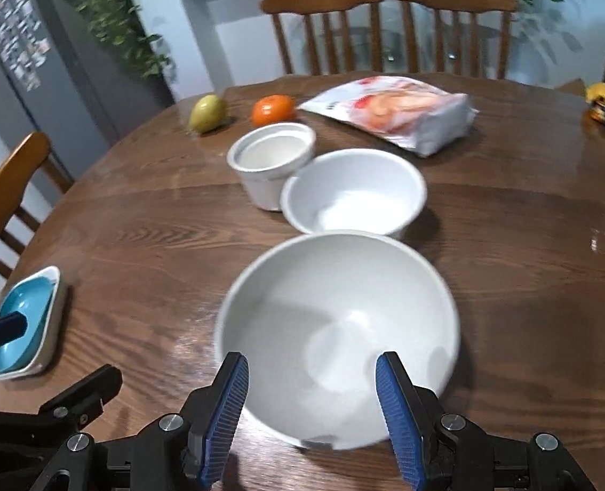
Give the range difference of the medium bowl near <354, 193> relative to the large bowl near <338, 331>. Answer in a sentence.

Depth-wise, the medium bowl near <354, 193> exceeds the large bowl near <338, 331> by 8.5 centimetres.

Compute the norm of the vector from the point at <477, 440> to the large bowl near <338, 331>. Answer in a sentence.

Taking depth into account, the point at <477, 440> and the large bowl near <338, 331> are 16.9 centimetres apart.

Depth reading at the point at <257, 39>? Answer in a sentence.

The camera's distance to the point at <257, 39> comes out to 126.0 centimetres.

